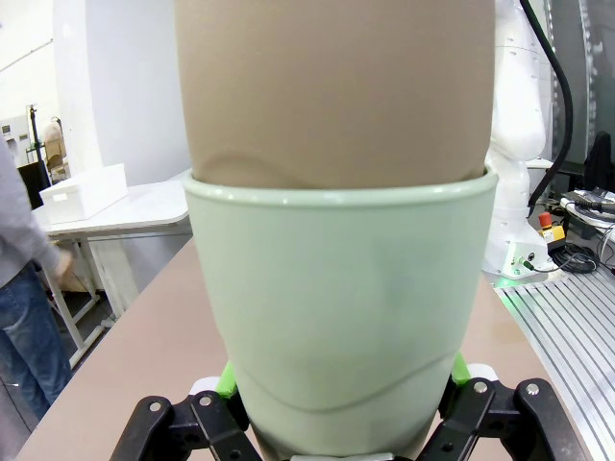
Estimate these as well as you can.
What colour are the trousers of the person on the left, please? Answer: Blue
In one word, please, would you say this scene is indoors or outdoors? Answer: Indoors
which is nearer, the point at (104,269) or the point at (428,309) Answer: point at (428,309)
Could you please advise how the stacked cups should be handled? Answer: Grip the lower one gently but firmly and keep it upright so that the upper one doesn't tip out.
